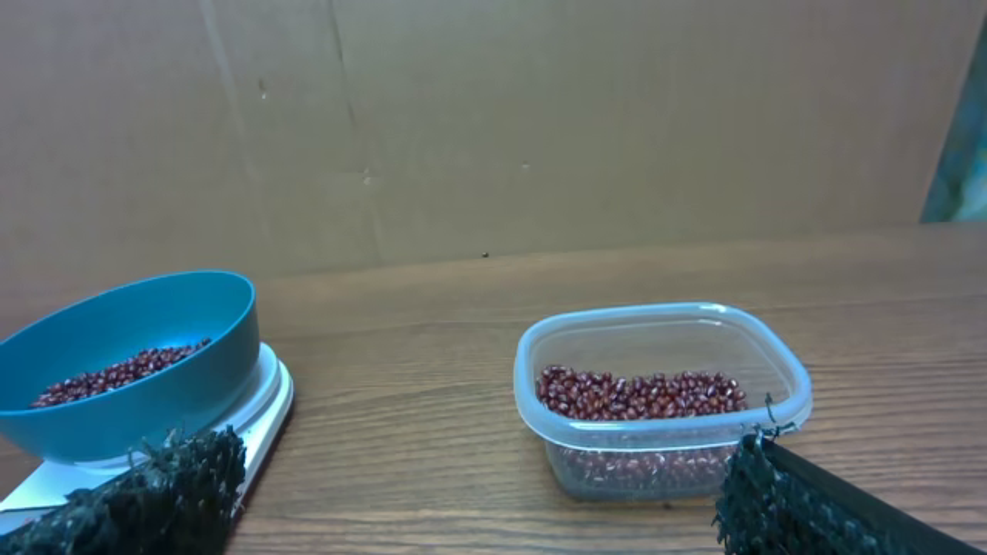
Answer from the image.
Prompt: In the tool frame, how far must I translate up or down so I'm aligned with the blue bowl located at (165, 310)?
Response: 4.9 inches down.

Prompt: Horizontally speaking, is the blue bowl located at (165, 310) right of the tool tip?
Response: Nope.

